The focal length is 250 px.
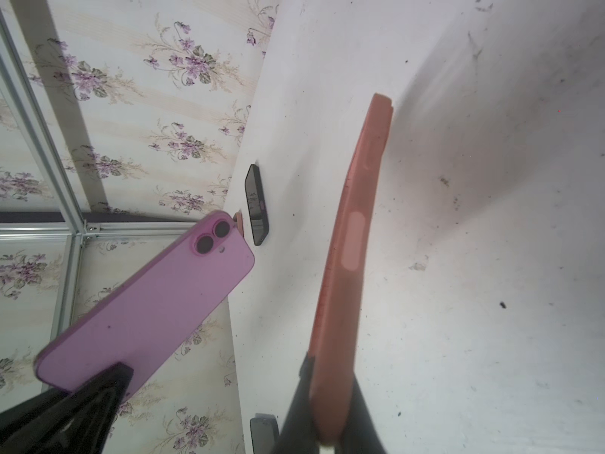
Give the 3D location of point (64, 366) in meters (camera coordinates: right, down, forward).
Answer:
(-0.147, 0.081, 0.174)

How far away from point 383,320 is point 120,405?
0.205 meters

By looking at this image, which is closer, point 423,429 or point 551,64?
point 551,64

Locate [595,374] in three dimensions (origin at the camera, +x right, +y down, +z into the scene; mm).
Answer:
(134, 63, 104)

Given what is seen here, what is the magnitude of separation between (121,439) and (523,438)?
2.711ft

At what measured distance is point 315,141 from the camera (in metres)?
0.326

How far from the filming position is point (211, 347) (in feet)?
2.624

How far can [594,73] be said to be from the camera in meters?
0.103

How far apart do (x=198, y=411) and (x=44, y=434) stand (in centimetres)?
66.2

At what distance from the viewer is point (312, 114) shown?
333 mm

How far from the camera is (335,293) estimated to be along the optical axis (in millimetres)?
75

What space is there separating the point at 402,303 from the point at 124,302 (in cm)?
20.5

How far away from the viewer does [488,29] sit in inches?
5.60

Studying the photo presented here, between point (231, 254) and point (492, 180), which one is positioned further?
point (231, 254)

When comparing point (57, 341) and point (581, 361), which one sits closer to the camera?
point (581, 361)

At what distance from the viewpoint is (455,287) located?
163 millimetres

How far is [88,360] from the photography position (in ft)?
0.595

